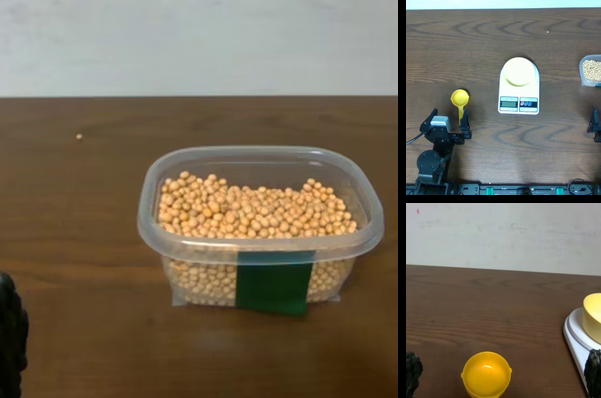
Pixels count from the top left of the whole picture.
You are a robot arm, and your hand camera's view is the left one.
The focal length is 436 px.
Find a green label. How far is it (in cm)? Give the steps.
Pixel: (272, 284)
Edge pixels: (238, 279), (308, 284)
Apparent size = √((308 - 238)² + (284 - 279)²) = 70 px
Actual size ≈ 4.5 cm
Distance = focal length × actual size / apparent size = 436 × 4.5 / 70 = 28.0 cm
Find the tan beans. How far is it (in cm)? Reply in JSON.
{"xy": [258, 204], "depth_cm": 31.9}
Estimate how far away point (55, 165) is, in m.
0.460
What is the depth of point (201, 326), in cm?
29.2
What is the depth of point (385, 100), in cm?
62.2
